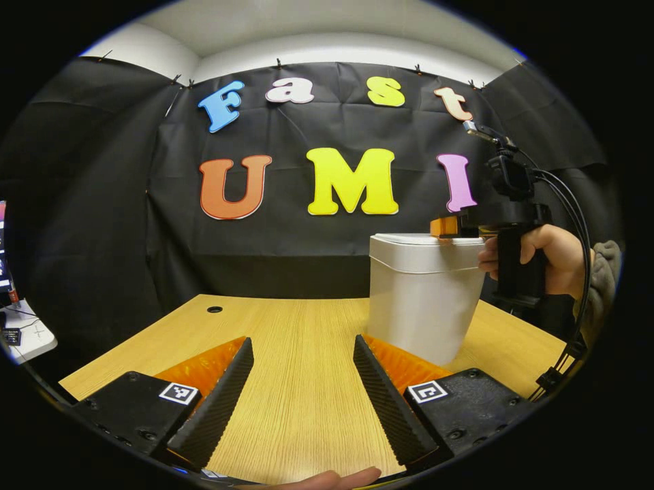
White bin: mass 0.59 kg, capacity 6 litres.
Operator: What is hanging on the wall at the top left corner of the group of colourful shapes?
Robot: It is a blue letter F.
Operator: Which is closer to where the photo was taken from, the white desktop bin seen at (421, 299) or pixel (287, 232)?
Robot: The white desktop bin seen at (421, 299)
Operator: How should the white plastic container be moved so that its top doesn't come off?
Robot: Keep it upright, supporting its sides
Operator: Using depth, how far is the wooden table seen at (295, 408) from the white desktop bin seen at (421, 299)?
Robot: 26.1 cm
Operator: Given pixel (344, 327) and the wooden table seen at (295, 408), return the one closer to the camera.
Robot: The wooden table seen at (295, 408)
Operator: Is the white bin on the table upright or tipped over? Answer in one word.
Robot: Upright
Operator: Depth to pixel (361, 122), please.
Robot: 76.9 cm
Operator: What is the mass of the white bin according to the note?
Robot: The white bin has a mass of 0.59 kg.
